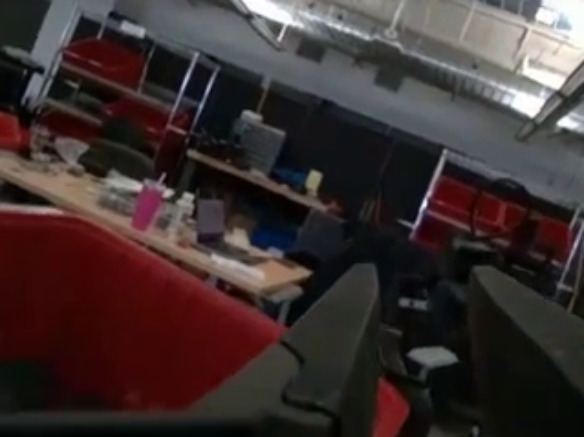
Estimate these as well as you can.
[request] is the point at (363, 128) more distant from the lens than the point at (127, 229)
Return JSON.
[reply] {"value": true}
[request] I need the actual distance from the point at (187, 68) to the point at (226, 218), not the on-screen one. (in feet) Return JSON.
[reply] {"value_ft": 9.9}
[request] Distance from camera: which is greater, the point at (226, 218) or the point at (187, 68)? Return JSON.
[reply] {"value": "point at (187, 68)"}
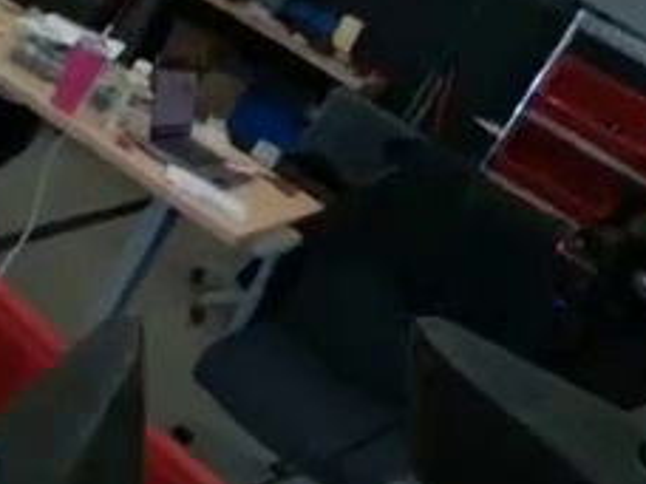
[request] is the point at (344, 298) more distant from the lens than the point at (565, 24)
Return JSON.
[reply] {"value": false}
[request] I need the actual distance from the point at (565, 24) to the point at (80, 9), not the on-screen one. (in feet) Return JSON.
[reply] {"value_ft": 8.7}
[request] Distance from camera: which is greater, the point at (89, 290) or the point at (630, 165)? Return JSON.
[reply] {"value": "point at (630, 165)"}
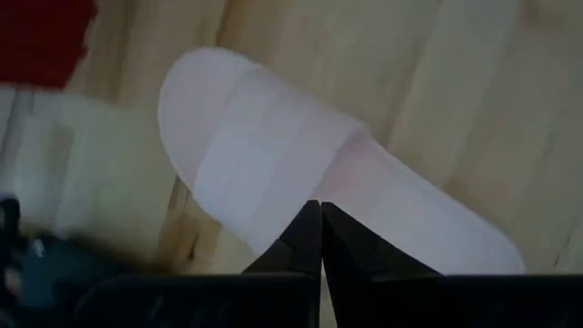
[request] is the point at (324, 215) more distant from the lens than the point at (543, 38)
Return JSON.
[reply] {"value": false}
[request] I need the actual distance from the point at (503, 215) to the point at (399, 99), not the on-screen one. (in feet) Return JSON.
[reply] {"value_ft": 0.4}
